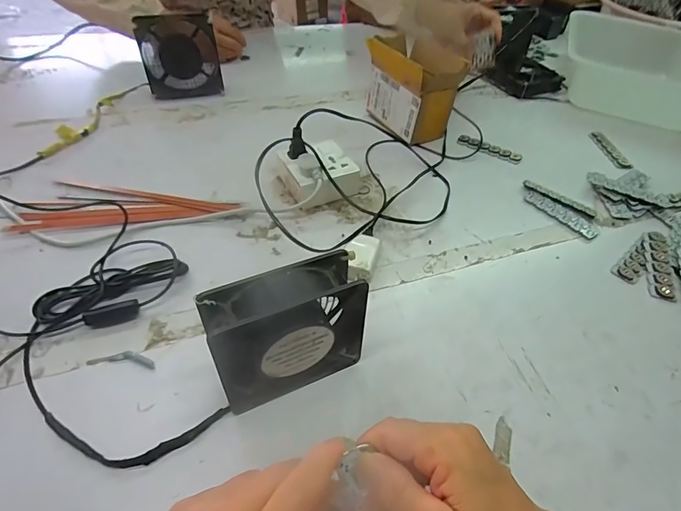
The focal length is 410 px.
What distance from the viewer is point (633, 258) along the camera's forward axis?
1.603 feet

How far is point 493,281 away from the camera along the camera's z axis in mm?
463

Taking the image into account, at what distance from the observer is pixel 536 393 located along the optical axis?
1.210 ft

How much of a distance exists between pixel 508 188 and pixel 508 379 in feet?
1.056

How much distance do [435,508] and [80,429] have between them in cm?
28.5

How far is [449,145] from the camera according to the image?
66.4cm

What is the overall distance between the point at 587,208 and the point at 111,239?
613mm

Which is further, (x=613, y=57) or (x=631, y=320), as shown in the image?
(x=613, y=57)

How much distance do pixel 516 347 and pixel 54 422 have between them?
0.412m

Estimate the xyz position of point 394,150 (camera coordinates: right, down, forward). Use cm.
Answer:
(8.5, -16.3, 63.5)

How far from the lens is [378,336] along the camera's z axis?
0.409 meters

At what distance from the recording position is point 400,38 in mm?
669

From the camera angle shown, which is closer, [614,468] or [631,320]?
[614,468]

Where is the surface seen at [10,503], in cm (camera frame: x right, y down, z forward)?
(-22.8, 17.3, 30.4)

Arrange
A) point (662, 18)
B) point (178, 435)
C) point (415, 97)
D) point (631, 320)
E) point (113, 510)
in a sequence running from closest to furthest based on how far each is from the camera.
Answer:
1. point (113, 510)
2. point (178, 435)
3. point (631, 320)
4. point (415, 97)
5. point (662, 18)

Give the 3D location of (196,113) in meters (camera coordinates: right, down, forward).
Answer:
(-0.238, -0.239, 0.709)

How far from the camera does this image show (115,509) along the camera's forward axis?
302 millimetres

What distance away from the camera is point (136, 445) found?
330mm

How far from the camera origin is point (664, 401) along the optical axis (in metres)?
0.367

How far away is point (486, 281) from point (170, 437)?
0.347m

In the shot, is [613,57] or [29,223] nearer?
[29,223]

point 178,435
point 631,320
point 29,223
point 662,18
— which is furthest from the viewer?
point 662,18

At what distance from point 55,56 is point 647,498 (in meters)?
1.181
